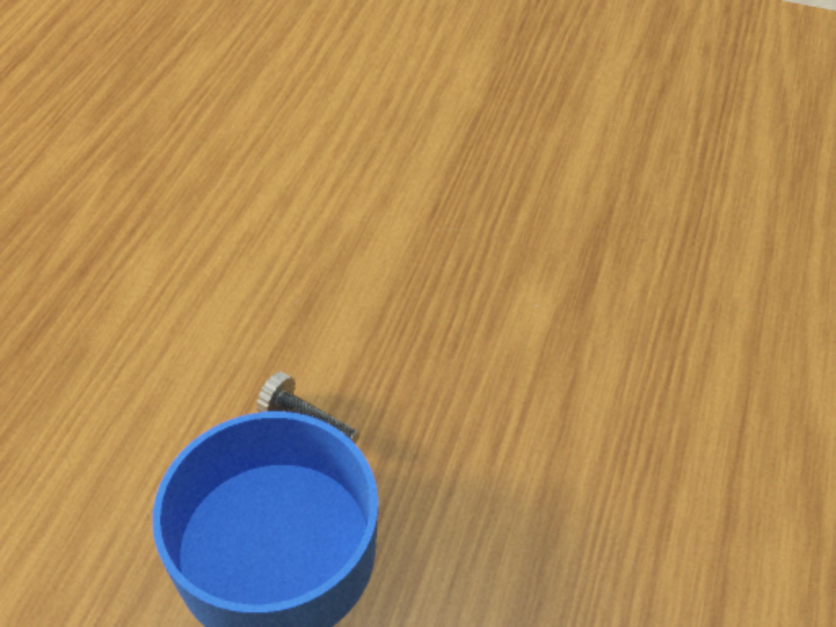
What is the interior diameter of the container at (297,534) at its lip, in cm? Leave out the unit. 5.5
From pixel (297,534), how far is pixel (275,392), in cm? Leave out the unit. 4.3
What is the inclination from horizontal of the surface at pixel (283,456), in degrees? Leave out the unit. 86
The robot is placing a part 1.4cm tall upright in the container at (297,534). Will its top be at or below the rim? yes
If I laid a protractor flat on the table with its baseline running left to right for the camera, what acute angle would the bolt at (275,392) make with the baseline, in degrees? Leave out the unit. 33
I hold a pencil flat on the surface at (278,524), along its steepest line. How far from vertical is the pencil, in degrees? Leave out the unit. 90
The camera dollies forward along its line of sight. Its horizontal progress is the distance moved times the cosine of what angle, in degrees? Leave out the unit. 51
